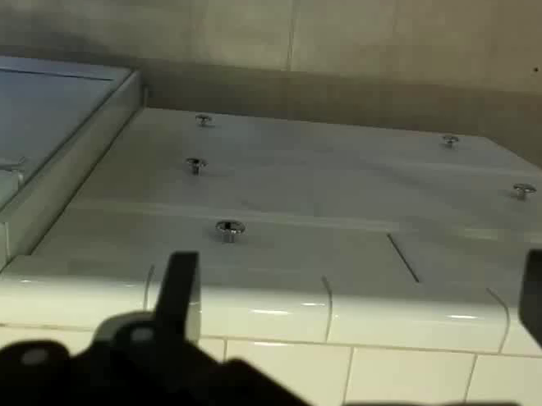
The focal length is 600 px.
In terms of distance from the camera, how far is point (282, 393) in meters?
0.09

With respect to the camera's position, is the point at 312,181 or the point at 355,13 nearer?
the point at 312,181

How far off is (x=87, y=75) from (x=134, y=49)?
0.31 m

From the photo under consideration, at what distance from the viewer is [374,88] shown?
1.40 metres

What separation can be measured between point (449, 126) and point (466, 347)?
0.99m

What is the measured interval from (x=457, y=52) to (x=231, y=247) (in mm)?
996

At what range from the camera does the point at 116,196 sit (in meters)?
0.70

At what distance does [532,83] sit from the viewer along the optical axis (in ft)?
4.66

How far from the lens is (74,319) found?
497 mm

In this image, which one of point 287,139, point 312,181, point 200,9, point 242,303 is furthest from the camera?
point 200,9

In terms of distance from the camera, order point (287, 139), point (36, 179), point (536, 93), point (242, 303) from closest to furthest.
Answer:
point (242, 303)
point (36, 179)
point (287, 139)
point (536, 93)

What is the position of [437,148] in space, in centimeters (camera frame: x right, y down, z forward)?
(30.6, -10.0, 112.2)

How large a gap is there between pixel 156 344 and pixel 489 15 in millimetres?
1427

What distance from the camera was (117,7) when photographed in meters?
1.30

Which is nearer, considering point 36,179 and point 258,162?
point 36,179

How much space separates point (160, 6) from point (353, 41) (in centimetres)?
43.5

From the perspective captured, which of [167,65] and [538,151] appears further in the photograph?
[538,151]

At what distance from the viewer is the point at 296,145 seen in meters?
1.03

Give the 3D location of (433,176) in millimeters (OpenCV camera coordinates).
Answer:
(247, -40, 929)

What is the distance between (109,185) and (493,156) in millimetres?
714

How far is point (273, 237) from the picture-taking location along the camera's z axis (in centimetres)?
63.0

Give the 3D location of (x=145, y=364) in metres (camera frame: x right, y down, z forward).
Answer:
(-0.022, 0.029, 0.107)

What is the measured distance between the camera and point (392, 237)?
0.67m
